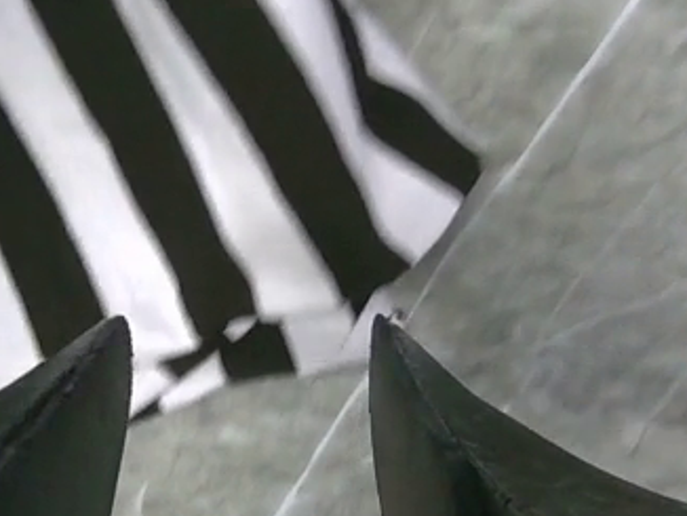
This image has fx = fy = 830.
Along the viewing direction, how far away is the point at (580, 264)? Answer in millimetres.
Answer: 238 millimetres
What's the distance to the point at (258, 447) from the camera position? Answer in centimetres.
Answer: 24 centimetres
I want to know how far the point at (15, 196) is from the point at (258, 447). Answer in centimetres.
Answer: 10 centimetres
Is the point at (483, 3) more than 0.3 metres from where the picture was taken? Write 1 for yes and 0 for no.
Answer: 0
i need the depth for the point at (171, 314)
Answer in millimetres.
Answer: 203 millimetres
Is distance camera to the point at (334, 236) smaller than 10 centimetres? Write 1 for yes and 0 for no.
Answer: 0
